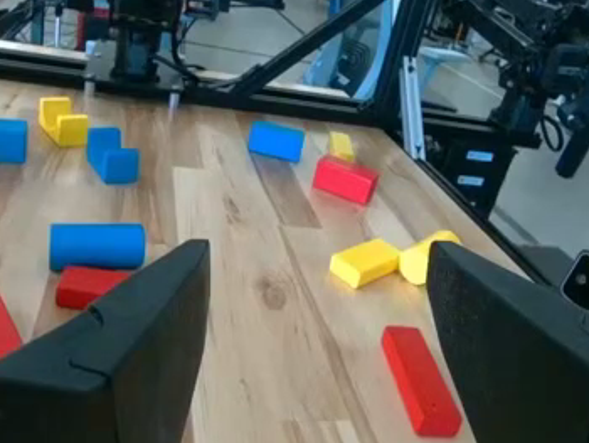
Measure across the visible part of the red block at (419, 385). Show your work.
True size: about 7.6 cm
Endpoints: (391, 326), (444, 436)
Size in pixels = sqrt((444 - 391)^2 + (436 - 326)^2) = 122 px
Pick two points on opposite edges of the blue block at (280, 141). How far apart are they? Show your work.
True size: about 6.3 cm
Endpoints: (249, 134), (301, 147)
Size in pixels = sqrt((301 - 249)^2 + (147 - 134)^2) = 54 px
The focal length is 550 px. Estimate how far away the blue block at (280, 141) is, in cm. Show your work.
Distance from the camera = focal length * true size / size in pixels = 550 * 6.3 / 54 = 64.2 cm
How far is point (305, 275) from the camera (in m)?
0.430
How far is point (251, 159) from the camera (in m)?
0.619
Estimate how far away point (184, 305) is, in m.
0.082
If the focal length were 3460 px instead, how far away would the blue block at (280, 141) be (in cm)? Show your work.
Distance from the camera = focal length * true size / size in pixels = 3460 * 6.3 / 54 = 403.7 cm
